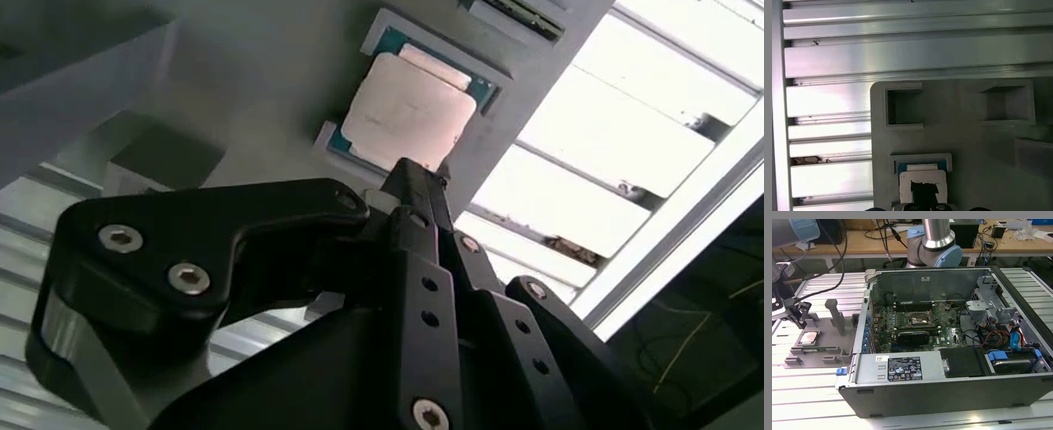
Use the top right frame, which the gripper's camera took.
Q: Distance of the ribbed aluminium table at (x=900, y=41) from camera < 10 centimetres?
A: no
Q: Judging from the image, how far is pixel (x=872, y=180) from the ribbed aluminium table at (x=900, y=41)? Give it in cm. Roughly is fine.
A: around 14 centimetres
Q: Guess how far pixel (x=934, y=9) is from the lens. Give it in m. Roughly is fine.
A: around 0.23 metres
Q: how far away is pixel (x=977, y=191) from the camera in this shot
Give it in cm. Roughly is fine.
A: around 21 centimetres
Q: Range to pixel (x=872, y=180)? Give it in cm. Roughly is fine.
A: around 21 centimetres
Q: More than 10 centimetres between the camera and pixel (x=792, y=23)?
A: yes
